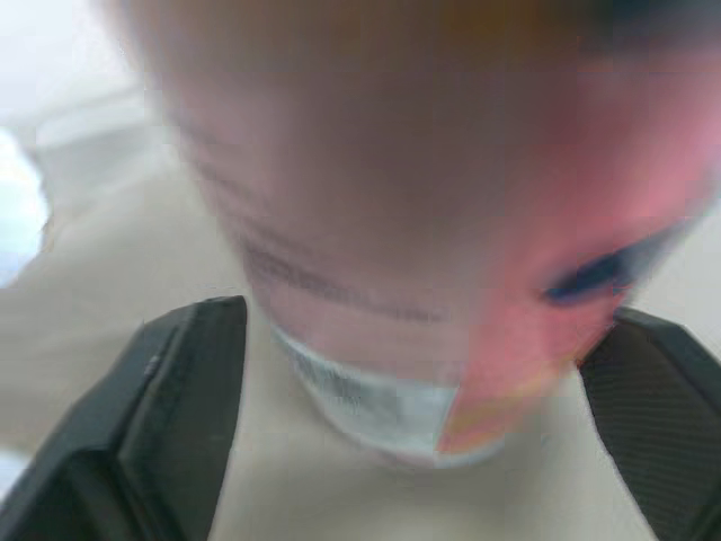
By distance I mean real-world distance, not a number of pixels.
[request] Compute the norm of the vector from the point at column 95, row 117 to the point at column 637, row 443.
[reply] 0.204 m
[request] camera to the point at column 71, row 313 distance pls
[reply] 0.122 m
[request] From the camera's point of view, which is nearer: the point at column 637, row 443 or the point at column 95, row 117?
[reply] the point at column 637, row 443
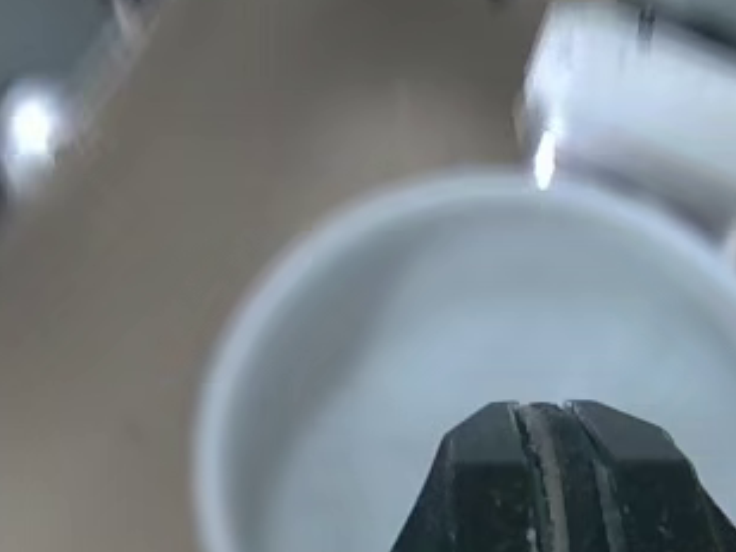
[request] Compute the norm of the vector from the point at column 539, row 108 to the point at column 125, row 46.
[reply] 0.196 m
[request] camera to the point at column 539, row 108 distance pls
[reply] 0.147 m
[request] From the camera's point of view, which is nearer: the point at column 387, row 298 or the point at column 132, row 86?
[reply] the point at column 387, row 298
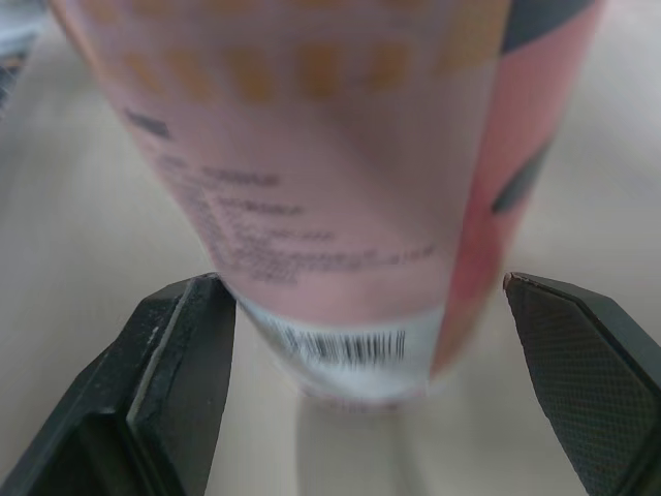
[request] Compute the norm of the vector from the point at column 325, row 452 to the point at column 317, row 280.
[reply] 0.055 m
[request] camera to the point at column 421, row 326 distance pls
[reply] 0.080 m
[request] From the camera's point of view, which is nearer: the point at column 325, row 452 or the point at column 317, row 280?
[reply] the point at column 317, row 280
